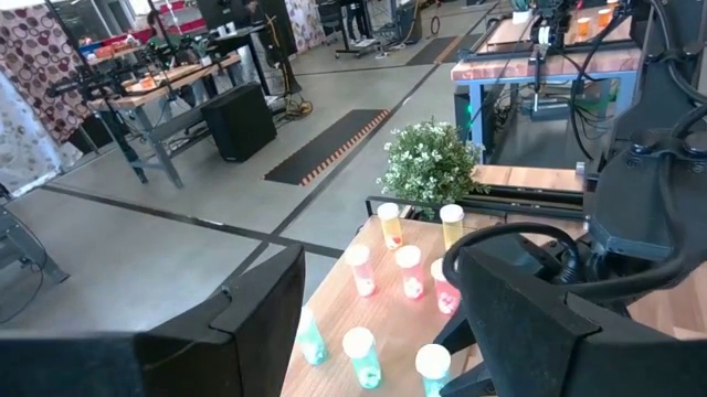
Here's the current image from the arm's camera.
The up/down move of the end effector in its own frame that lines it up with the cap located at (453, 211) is 10.5 cm down.
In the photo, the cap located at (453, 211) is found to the right of the gripper.
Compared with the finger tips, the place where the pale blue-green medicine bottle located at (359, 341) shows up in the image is lower.
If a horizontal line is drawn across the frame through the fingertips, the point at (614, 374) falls below it.
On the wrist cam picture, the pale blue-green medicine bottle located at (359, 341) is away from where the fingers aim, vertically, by 16.7 cm down.
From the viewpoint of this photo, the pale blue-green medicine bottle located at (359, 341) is 31.3 cm away.
